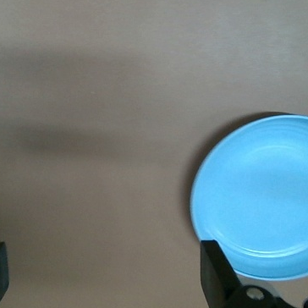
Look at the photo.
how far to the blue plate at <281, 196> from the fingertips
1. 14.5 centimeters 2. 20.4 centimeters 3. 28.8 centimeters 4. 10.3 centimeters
3
